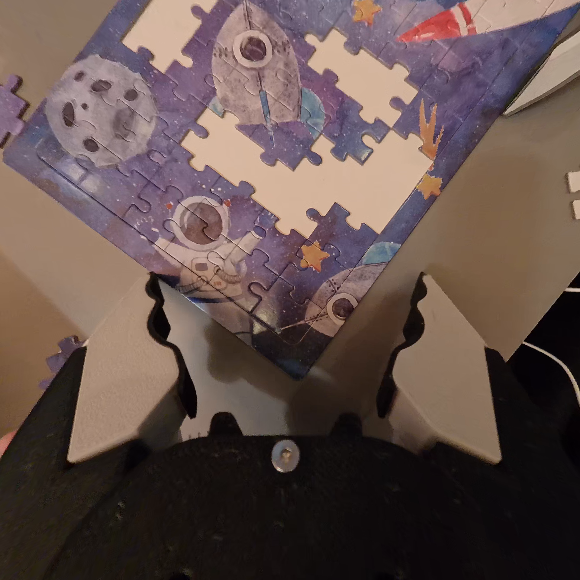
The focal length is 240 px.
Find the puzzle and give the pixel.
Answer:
(220, 131)

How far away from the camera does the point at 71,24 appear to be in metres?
0.140

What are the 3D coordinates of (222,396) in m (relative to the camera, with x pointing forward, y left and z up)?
(0.141, 0.039, -0.062)

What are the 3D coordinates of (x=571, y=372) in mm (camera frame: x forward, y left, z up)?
(141, -164, -48)

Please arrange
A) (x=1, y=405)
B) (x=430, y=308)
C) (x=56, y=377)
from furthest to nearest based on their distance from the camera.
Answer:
(x=1, y=405) > (x=430, y=308) > (x=56, y=377)

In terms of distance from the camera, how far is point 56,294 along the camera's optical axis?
0.462ft

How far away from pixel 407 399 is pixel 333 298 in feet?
0.267

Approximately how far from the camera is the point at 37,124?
0.140m

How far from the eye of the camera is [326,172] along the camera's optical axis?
0.142m

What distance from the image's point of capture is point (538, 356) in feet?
0.482

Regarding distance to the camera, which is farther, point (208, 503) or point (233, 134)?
point (233, 134)

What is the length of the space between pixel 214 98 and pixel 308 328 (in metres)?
0.144

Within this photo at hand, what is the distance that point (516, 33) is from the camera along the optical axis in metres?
0.141

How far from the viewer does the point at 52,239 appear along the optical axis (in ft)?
0.462

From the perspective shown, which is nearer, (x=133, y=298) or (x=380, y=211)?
(x=133, y=298)

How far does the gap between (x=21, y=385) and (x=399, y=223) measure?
0.779 feet

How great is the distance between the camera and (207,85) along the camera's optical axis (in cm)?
14.1

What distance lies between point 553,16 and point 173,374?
10.69 inches
